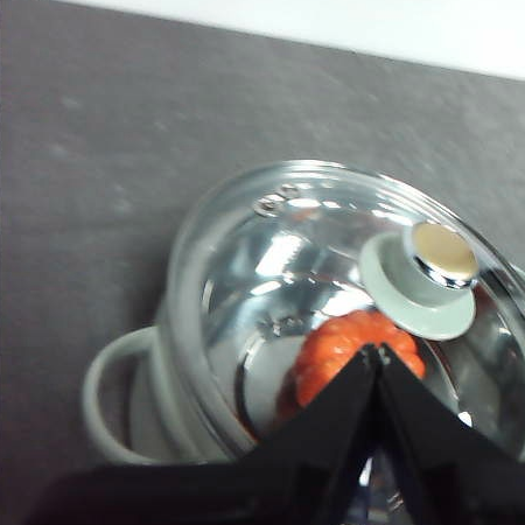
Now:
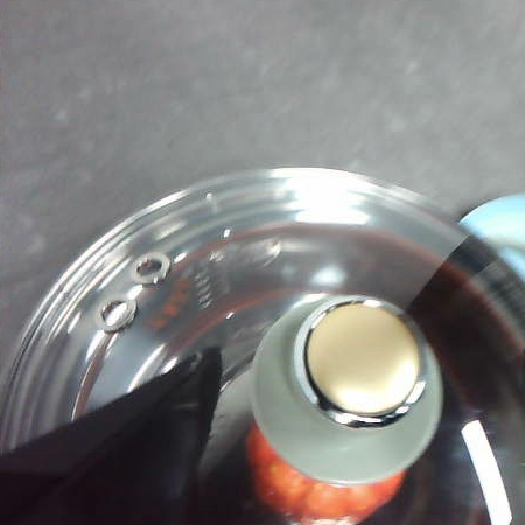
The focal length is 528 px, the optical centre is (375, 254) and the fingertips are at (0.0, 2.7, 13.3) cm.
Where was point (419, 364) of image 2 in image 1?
[474, 269]
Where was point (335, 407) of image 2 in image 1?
[430, 269]
